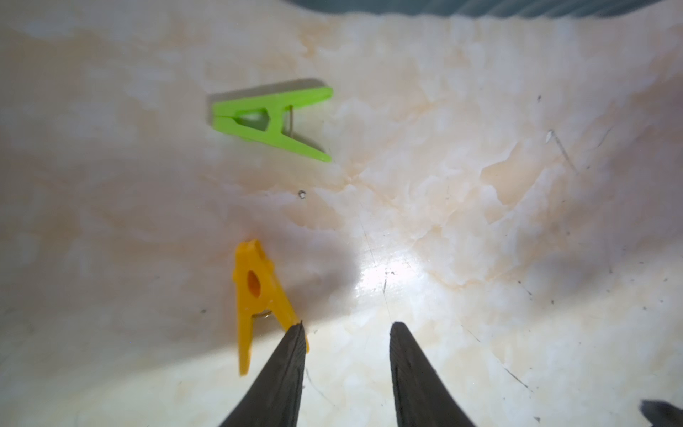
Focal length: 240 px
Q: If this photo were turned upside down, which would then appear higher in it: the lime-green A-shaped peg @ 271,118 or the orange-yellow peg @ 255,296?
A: the orange-yellow peg
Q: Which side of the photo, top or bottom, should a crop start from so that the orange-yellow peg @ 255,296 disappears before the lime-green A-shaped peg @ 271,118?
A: bottom
